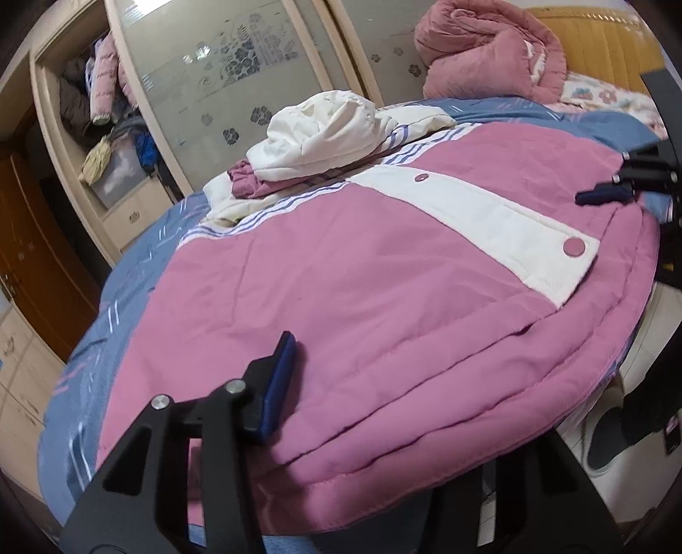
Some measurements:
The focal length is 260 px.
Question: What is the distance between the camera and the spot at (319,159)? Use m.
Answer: That's 0.297 metres.

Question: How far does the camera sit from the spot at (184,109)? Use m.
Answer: Approximately 0.809 metres.

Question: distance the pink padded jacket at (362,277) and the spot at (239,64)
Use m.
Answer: ~1.190 metres

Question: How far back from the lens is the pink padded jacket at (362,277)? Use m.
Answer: Around 0.141 metres.

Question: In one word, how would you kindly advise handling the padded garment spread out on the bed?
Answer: Gently

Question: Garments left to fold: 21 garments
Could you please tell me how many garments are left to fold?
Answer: There are 21 garments left to fold.

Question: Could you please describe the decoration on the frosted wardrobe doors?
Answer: The frosted doors are decorated with dark flower shapes.

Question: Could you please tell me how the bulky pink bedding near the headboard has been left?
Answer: Rolled into a bundle

